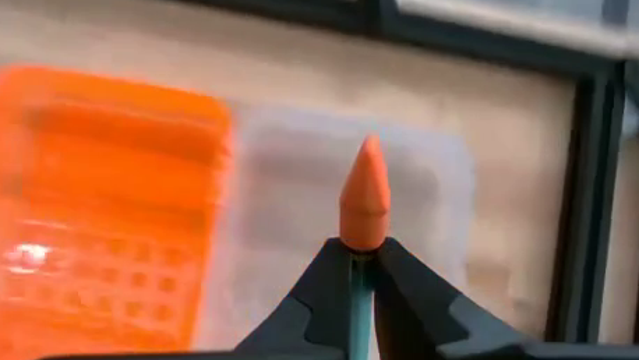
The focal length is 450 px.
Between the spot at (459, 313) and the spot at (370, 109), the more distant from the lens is the spot at (370, 109).
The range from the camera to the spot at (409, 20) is 0.286 metres.
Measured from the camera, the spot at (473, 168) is 0.280 metres away.
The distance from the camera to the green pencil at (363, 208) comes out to 0.093 metres.
